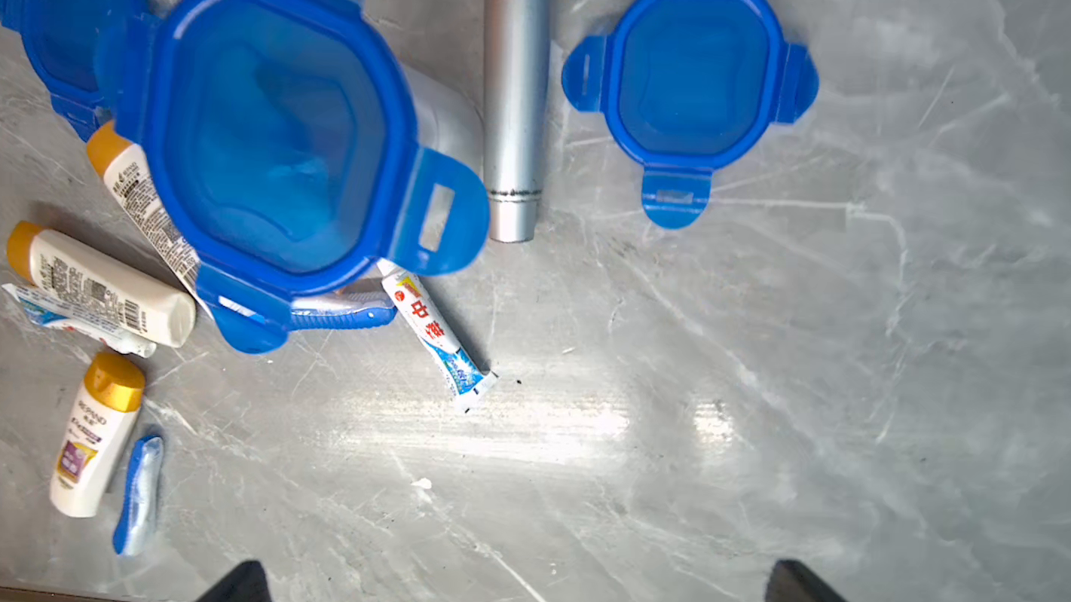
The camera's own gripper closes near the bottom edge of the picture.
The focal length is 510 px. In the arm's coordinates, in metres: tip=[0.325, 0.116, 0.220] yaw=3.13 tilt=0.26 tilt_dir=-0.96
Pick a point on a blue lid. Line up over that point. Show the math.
Blue lid: at (696, 73)
Where the gripper would land: (575, 298)
Error right in the picture ≈ 0.056 m
Error up in the picture ≈ 0.111 m
Picture right, in the arm's axes = (cos(yaw), sin(yaw)) = (cos(3.13), sin(3.13)) = (-1.000, 0.012)
Picture up, in the arm's axes = (-sin(yaw), cos(yaw)) = (-0.012, -1.000)
Move = error right · picture right + error up · picture up = 0.056 · (-1.000, 0.012) + 0.111 · (-0.012, -1.000) = (-0.057, -0.110) m
New position = tip + move = (0.325, 0.116) + (-0.057, -0.110) = (0.268, 0.006) m
Distance to move = √((-0.057)² + (-0.110)²) = 0.124 m
Lined up before moving (within 0.02 m)? 0.124 ≥ 0.02, so no
